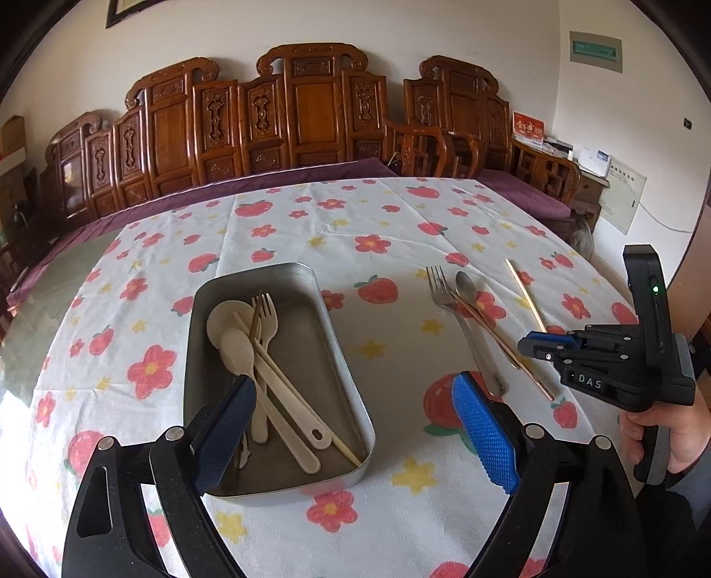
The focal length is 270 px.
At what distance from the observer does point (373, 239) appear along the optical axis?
413mm

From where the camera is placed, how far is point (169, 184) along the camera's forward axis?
39.07 inches

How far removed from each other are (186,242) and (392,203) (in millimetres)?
405

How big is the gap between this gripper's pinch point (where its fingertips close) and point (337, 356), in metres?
0.079

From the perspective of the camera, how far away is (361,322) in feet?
0.942

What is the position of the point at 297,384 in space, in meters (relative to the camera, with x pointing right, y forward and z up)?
(-0.051, 0.230, -0.072)

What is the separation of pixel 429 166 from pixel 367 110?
20.69 inches

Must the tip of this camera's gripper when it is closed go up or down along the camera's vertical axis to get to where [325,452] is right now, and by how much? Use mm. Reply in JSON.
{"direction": "down", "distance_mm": 80}

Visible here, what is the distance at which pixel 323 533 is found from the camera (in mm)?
138

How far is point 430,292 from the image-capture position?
32.7 cm

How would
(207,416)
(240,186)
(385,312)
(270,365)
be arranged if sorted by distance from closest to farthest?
(207,416), (270,365), (385,312), (240,186)

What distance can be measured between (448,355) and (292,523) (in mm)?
206

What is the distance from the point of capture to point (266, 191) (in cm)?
58.5

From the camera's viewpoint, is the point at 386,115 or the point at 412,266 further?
the point at 386,115

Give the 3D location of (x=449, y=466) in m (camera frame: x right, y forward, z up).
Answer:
(0.073, 0.176, -0.127)

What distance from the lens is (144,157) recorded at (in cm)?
88.1

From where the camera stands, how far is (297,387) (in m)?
0.228

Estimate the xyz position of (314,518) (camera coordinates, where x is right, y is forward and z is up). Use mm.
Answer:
(-28, 146, -152)

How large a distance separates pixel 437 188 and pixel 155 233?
670 mm

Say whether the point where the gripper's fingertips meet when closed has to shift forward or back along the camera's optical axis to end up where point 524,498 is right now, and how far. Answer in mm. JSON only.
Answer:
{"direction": "back", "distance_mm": 88}

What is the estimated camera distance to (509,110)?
1.171 meters

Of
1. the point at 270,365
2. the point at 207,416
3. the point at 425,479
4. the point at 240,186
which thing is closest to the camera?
the point at 207,416

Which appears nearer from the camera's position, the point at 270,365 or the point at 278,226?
the point at 270,365

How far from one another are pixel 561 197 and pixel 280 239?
1.405m

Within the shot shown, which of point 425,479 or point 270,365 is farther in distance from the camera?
point 270,365

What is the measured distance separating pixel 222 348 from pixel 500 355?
10.68 inches

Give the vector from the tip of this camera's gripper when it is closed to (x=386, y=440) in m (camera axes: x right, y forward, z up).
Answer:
(0.025, 0.064, -0.073)
